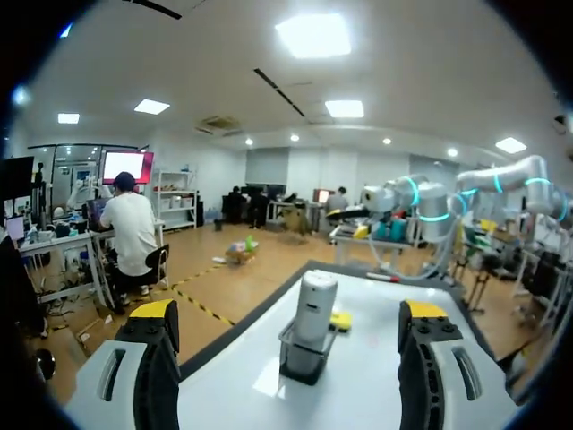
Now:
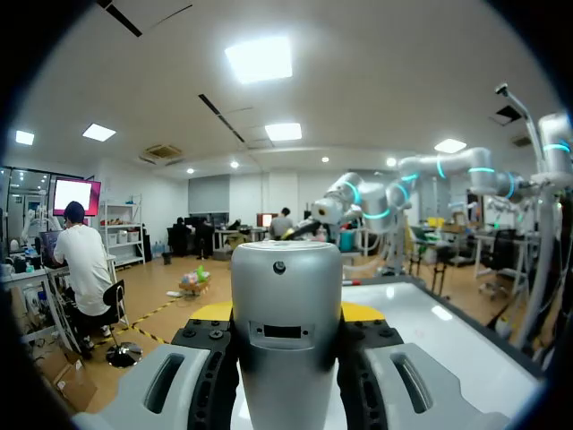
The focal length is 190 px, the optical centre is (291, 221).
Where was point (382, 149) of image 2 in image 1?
[444, 138]
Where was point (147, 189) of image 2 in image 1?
[204, 158]
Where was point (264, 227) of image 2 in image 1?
[320, 202]
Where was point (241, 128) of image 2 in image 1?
[300, 102]
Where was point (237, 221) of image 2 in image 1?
[294, 194]
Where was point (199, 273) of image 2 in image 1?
[247, 243]
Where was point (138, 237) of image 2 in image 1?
[191, 203]
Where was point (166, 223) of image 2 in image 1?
[221, 191]
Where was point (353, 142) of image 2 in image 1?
[415, 127]
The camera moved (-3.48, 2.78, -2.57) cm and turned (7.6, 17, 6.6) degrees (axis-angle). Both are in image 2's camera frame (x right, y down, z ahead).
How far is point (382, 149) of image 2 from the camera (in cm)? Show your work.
Same point in image 1: (444, 138)
Lens distortion: too large to triangulate
Depth ≈ 367.7 cm
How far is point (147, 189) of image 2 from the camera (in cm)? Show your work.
Same point in image 1: (204, 158)
Lens distortion: too large to triangulate
Depth ≈ 397.1 cm
